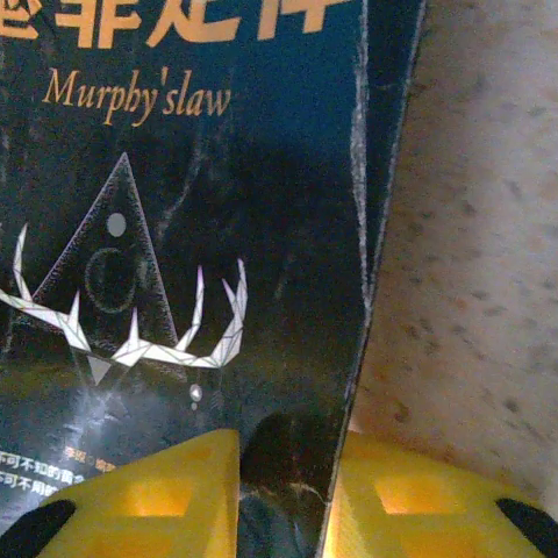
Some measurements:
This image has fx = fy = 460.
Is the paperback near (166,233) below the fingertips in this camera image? No.
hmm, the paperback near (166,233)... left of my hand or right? Left, as far as I can tell.
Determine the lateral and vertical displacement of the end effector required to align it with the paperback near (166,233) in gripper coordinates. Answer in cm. It's 2.4 cm to the left and 3.9 cm up in the gripper's frame.
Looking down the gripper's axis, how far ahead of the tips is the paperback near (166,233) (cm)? The paperback near (166,233) is 2.2 cm ahead.
